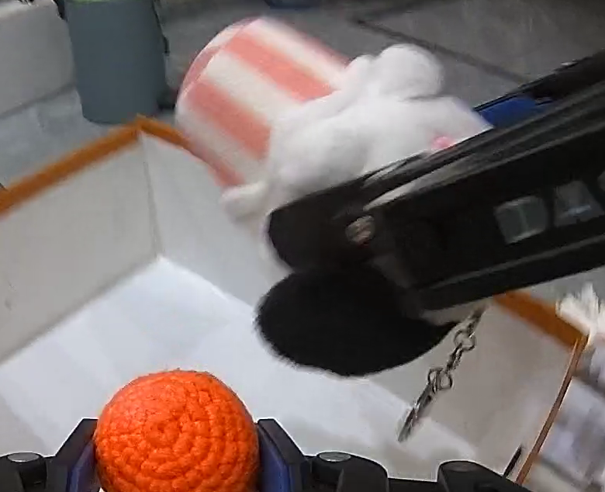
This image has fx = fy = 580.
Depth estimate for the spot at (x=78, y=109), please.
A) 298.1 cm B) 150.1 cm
B
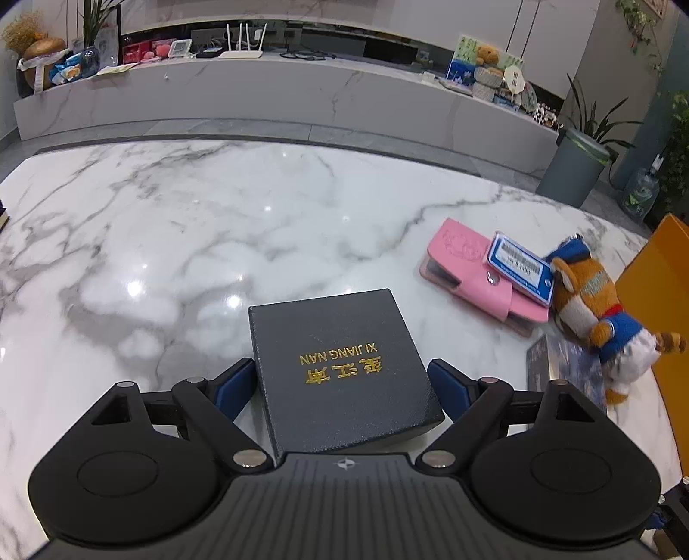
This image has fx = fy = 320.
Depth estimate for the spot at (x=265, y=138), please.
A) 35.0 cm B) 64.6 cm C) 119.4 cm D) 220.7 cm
C
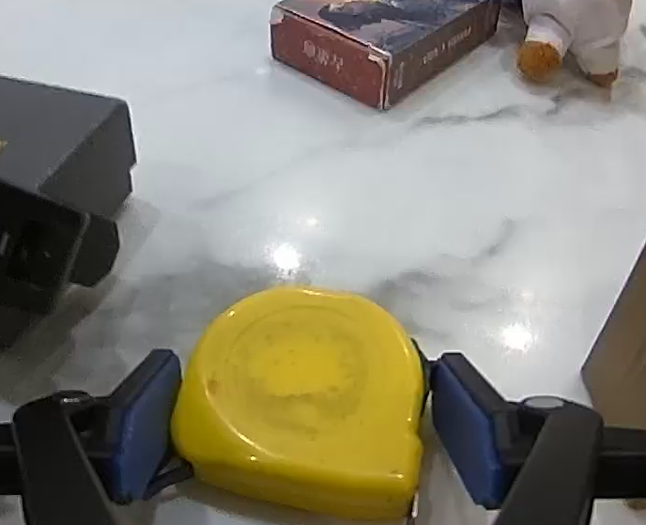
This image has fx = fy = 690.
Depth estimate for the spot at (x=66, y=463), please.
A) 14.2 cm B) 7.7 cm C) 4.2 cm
B
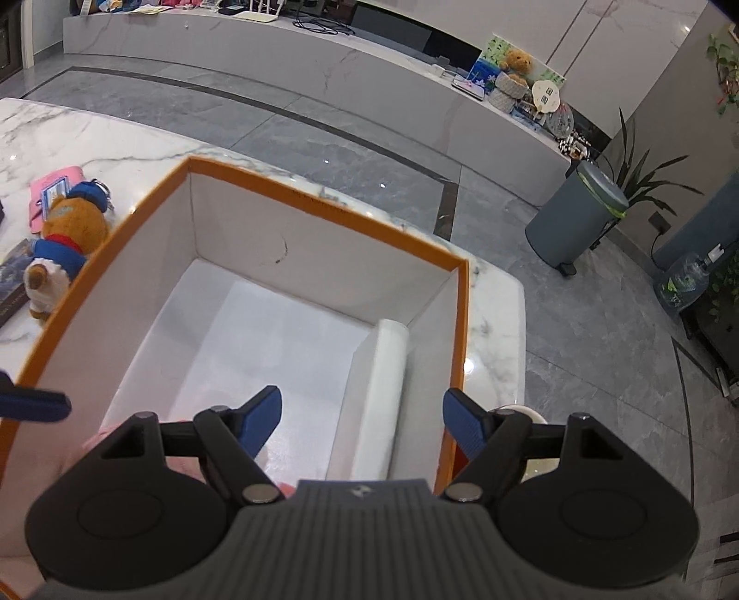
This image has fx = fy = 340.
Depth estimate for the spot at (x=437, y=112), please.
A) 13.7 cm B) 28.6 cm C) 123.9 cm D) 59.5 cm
C
